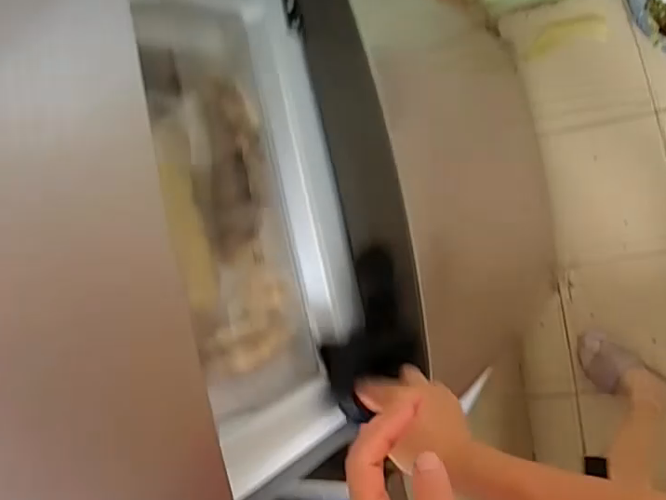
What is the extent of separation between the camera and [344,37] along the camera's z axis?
570 millimetres

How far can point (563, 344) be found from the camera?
1.191 metres

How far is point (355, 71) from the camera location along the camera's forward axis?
57.1 cm

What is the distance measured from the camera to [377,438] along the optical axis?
1.027 ft

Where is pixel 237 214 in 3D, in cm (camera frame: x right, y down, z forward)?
(-8.8, -3.4, 52.3)

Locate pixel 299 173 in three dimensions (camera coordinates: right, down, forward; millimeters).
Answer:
(-34, -76, 572)

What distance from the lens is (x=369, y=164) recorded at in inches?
22.68

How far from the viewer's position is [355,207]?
0.591m

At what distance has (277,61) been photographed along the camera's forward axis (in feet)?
1.893

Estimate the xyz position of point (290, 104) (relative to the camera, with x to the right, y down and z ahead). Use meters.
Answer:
(-0.045, -0.150, 0.576)

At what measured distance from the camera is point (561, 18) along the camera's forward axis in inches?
42.40

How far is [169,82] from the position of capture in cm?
47.2

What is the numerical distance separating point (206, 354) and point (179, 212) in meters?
0.124
